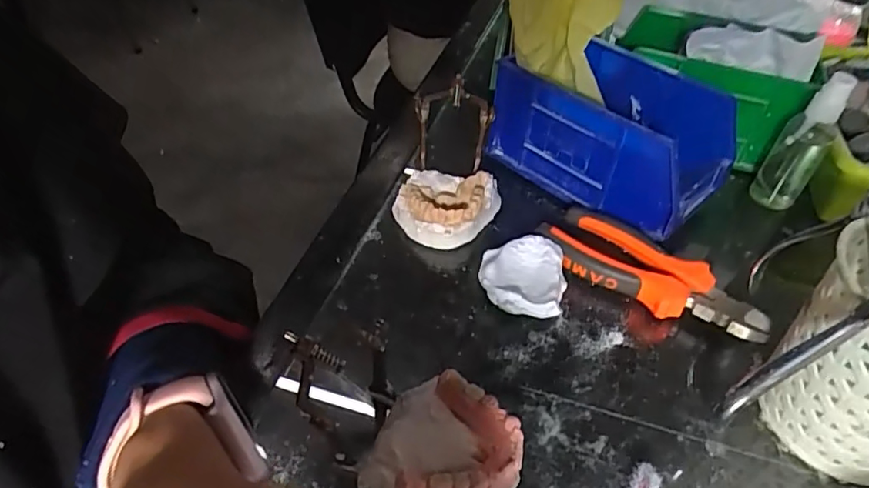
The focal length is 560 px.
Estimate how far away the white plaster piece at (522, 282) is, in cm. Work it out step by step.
Edge pixels: (478, 278), (565, 278)
Actual size across the line of sight ≈ 5.8 cm
Size in the image = 565 − 478 = 87 px
Distance = focal length × actual size / size in the image = 560 × 5.8 / 87 = 37.3 cm
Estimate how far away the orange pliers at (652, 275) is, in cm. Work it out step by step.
Edge pixels: (539, 225), (770, 331)
Actual size across the line of sight ≈ 17.4 cm
Size in the image = √((770 − 539)² + (331 − 225)²) = 254 px
Distance = focal length × actual size / size in the image = 560 × 17.4 / 254 = 38.4 cm
